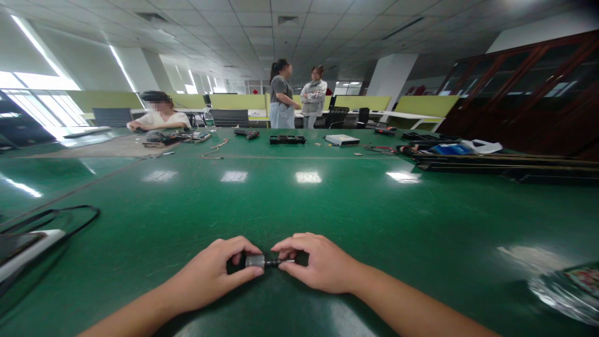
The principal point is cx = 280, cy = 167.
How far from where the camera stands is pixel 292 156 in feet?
2.492

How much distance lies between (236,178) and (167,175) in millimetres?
274

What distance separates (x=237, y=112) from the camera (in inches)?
74.16

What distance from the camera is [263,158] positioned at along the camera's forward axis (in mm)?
723

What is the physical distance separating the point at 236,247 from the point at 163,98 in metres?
1.779

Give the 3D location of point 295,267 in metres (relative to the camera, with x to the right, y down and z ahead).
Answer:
(0.023, 0.209, 0.231)

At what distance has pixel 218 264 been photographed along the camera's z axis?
21.4 centimetres

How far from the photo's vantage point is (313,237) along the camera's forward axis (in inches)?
9.67

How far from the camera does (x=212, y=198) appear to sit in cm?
43.7

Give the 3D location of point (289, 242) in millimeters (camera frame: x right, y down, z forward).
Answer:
(14, 164, 245)

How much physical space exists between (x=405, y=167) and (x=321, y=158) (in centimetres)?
38.5

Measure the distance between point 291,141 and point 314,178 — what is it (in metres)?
0.497

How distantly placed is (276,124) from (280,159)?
63.33 inches

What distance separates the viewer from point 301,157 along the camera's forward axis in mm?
746

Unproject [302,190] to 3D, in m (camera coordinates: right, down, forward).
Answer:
(0.071, 0.095, 0.475)

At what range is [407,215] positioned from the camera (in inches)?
14.95

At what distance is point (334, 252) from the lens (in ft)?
0.735

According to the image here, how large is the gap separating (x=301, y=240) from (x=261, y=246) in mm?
105
